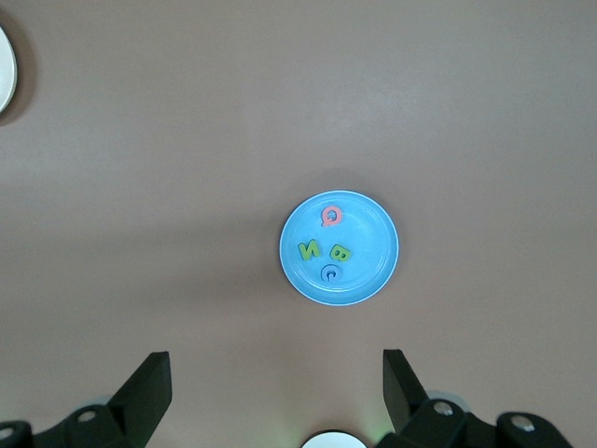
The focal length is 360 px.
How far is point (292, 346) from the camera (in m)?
0.67
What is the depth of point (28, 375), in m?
0.69
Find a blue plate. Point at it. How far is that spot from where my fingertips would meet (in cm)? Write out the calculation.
Where the fingertips would meet: at (277, 357), depth ≈ 16.4 cm
Blue plate: at (339, 240), depth ≈ 62.1 cm
Forward = object depth - fingertip depth = 62.1 - 16.4 = 45.7 cm
Right of the fingertips ≈ 7.6 cm
Down from the fingertips ≈ -3.4 cm
Straight-line distance = sqrt(forward^2 + right^2 + down^2) = sqrt(45.7^2 + 7.6^2 + (-3.4)^2) = 46.5 cm
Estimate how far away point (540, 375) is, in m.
0.66
